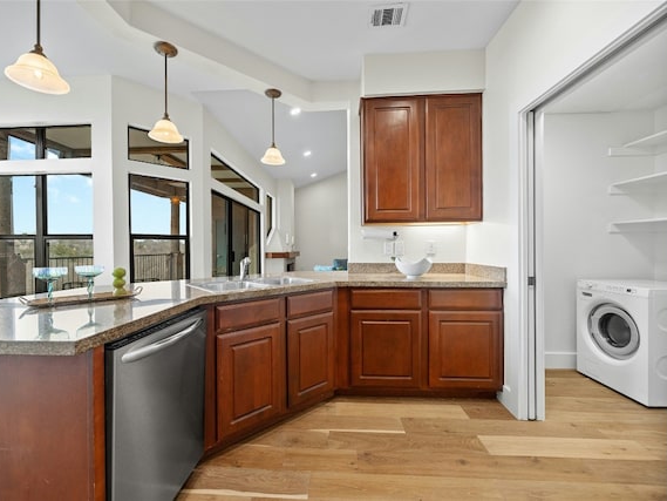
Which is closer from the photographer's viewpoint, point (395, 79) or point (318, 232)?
point (395, 79)

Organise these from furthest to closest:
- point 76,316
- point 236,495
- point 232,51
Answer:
1. point 232,51
2. point 236,495
3. point 76,316

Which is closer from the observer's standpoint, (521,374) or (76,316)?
(76,316)

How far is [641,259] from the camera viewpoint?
10.8 feet

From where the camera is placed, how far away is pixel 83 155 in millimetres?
3571

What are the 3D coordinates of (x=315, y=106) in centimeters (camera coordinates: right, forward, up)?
(-18, 342, 140)

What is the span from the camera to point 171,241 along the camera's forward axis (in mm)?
4015

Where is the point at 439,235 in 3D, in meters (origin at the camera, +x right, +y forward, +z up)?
(0.96, 3.26, 0.14)

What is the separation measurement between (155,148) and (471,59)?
327cm

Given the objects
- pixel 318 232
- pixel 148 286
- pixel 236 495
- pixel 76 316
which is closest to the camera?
pixel 76 316

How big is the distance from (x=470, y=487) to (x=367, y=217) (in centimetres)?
192

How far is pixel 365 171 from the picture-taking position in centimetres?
297

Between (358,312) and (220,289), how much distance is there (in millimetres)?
1014

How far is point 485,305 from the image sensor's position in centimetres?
261

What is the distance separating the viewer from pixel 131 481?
3.95ft

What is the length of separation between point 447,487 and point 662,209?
3.18 metres

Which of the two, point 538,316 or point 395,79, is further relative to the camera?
point 395,79

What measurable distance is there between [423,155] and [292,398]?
6.87ft

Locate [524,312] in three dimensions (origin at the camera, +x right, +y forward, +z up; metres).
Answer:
(1.27, 2.40, -0.41)

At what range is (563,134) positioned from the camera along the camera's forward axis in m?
3.39

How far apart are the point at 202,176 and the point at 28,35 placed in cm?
187

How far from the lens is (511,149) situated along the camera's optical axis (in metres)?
2.46

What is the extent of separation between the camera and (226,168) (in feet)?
17.6
